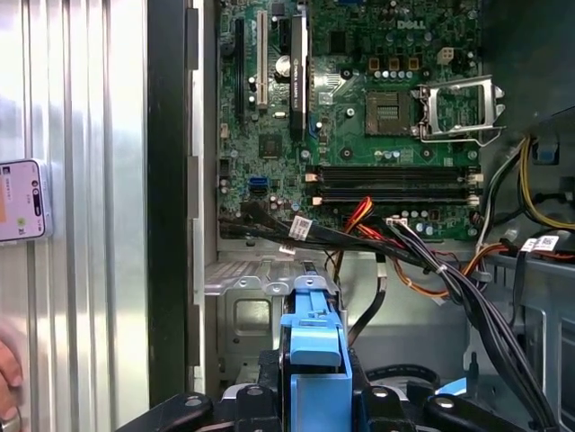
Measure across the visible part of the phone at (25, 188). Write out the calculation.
Real size ≈ 7.7 cm
Edge pixels: (25, 159), (25, 239)
Apparent size = 239 − 159 = 80 px
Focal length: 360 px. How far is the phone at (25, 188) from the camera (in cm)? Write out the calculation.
Distance = focal length × real size / apparent size = 360 × 7.7 / 80 = 34.6 cm
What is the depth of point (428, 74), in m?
0.331
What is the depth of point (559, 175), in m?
0.343
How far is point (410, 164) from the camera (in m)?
0.332
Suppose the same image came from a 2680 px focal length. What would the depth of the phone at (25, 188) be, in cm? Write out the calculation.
Distance = focal length × real size / apparent size = 2680 × 7.7 / 80 = 257.9 cm
